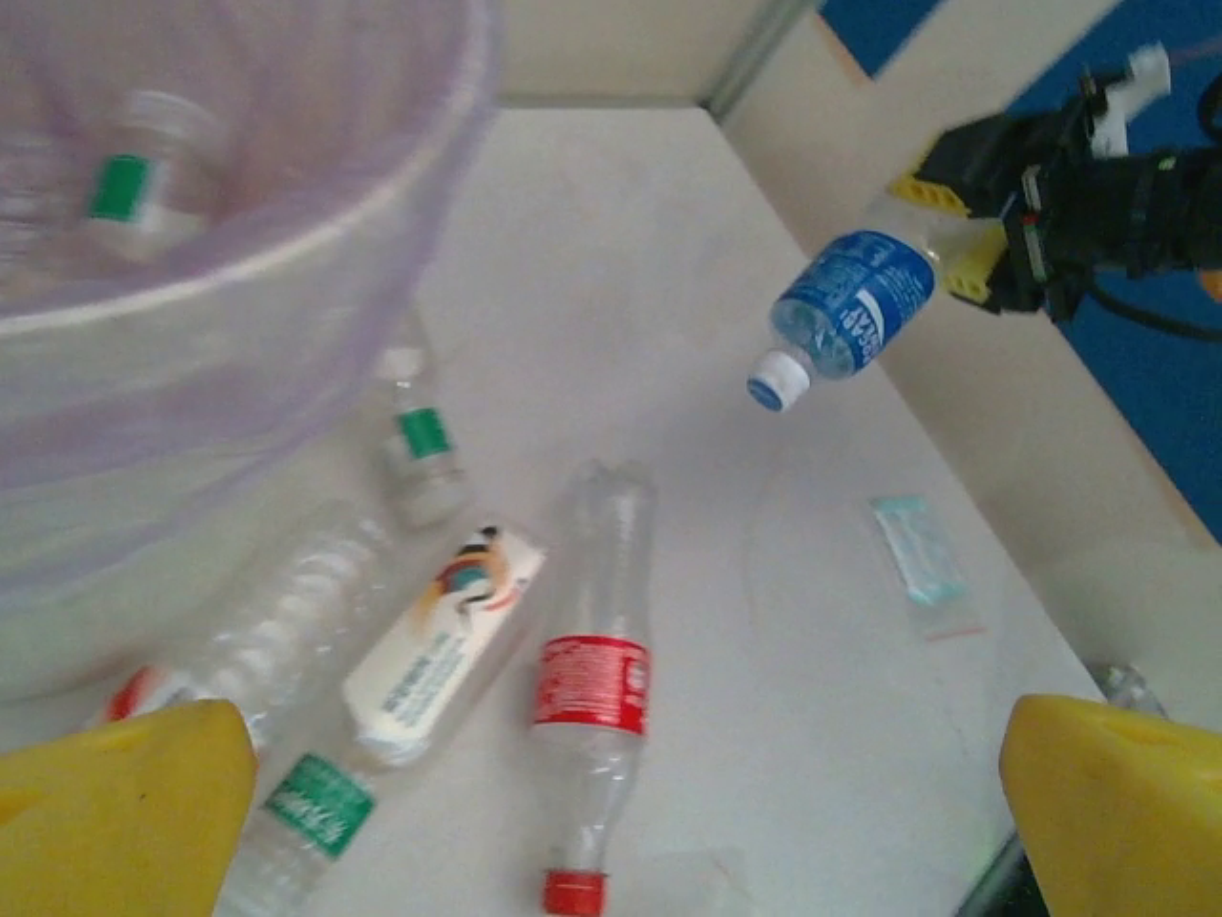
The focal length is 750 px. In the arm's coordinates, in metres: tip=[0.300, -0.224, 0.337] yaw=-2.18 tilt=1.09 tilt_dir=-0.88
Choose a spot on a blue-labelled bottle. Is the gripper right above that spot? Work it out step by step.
Blue-labelled bottle: pixel (871, 277)
Where the gripper would land: (307, 877)
Error right in the picture ≈ 0.210 m
Error up in the picture ≈ 0.282 m
Picture right, in the arm's axes = (cos(yaw), sin(yaw)) = (cos(-2.18), sin(-2.18)) = (-0.572, -0.820)
Picture up, in the arm's axes = (-sin(yaw), cos(yaw)) = (0.820, -0.572)
Move = error right × picture right + error up × picture up = 0.210 × (-0.572, -0.820) + 0.282 × (0.820, -0.572) = (0.111, -0.334) m
Target = tip + move = (0.300, -0.224) + (0.111, -0.334) = (0.411, -0.558) m
Distance to move = √(0.111² + (-0.334)²) = 0.352 m
Lined up (within 0.02 m)? 0.352 ≥ 0.02, so no
